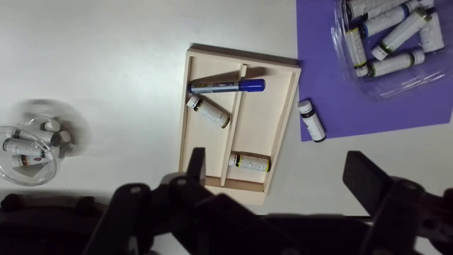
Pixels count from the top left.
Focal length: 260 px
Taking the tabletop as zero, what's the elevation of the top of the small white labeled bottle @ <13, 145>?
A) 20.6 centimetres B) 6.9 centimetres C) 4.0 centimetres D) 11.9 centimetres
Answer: B)
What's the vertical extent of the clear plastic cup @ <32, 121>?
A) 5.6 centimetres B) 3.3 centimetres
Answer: B)
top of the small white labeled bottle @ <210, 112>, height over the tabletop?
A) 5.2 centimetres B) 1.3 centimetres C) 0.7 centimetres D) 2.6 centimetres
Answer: D)
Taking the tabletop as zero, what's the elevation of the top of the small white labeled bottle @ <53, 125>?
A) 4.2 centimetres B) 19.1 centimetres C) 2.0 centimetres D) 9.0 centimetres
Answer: C)
